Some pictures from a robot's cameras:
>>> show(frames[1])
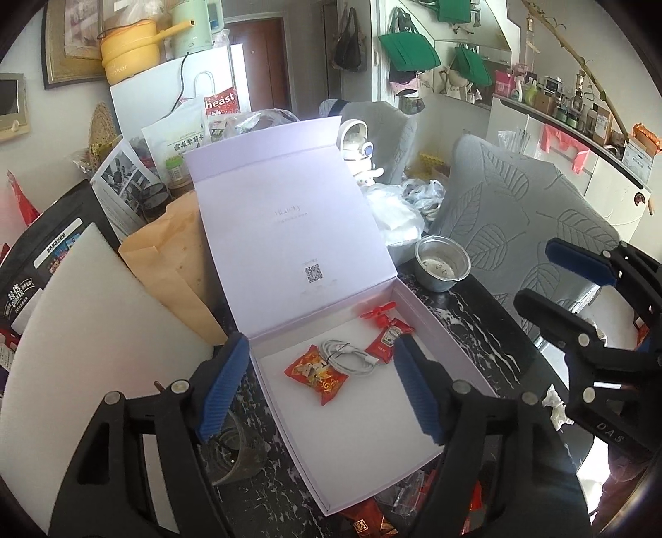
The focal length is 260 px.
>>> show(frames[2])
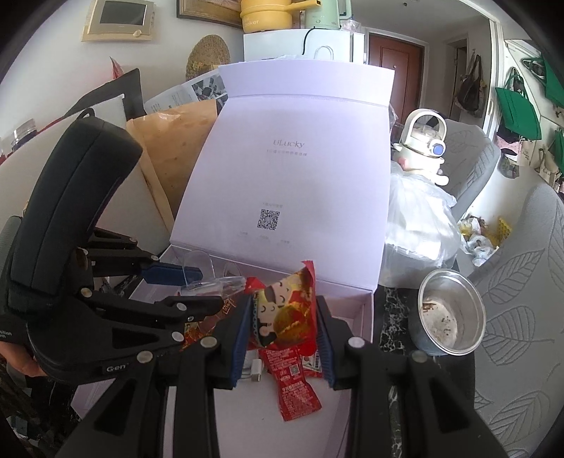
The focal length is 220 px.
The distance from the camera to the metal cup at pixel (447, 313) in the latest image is 20.2 centimetres.
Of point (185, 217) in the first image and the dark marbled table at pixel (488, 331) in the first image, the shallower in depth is point (185, 217) in the first image.
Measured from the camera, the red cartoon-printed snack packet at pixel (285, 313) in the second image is 10.2 centimetres away.
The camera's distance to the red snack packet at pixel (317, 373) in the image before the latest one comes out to 27.6 centimetres.
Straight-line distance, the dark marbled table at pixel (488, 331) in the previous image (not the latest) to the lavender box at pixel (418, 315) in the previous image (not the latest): 13.8 centimetres.
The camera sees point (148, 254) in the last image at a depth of 14.9 centimetres.
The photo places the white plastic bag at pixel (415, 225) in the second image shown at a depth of 18.4 centimetres.
